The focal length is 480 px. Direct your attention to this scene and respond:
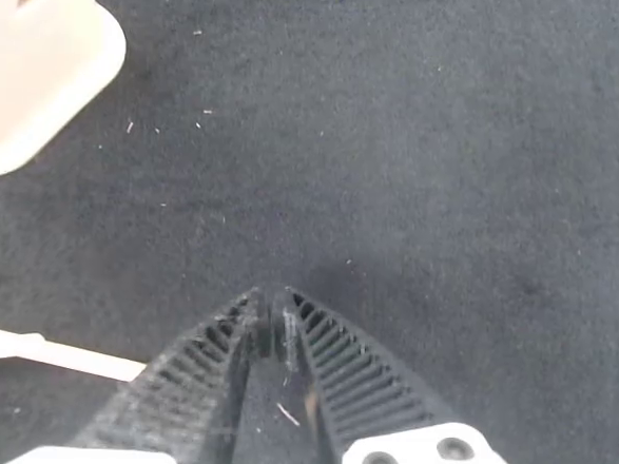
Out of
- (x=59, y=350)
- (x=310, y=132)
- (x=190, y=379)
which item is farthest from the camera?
(x=310, y=132)

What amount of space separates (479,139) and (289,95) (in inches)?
2.71

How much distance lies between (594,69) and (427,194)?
0.280 ft

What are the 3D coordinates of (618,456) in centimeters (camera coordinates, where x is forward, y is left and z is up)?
(15.5, -10.0, -7.2)

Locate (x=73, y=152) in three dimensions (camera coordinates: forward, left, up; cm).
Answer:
(15.2, 7.5, 2.5)

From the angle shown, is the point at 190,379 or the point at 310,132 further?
the point at 310,132

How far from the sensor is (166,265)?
14.9 centimetres

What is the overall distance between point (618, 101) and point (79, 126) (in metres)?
0.19

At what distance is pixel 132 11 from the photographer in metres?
0.16

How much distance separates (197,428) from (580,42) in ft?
0.63

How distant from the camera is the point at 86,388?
139mm

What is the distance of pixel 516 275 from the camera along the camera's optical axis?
0.16 metres

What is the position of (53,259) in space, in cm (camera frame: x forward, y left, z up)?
(14.5, 7.8, -0.8)

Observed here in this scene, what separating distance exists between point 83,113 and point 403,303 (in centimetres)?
12.0

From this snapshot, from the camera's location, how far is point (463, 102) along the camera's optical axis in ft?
0.57

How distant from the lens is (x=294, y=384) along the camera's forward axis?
0.478ft

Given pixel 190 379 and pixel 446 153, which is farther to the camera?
pixel 446 153

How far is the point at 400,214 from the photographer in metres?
0.16

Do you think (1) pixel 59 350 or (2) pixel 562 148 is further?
(2) pixel 562 148

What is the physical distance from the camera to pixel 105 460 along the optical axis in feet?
0.24

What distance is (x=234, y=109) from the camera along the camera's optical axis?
16.1cm

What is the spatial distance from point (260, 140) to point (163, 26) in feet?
0.17

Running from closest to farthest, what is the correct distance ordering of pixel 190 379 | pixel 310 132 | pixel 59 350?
pixel 190 379 < pixel 59 350 < pixel 310 132
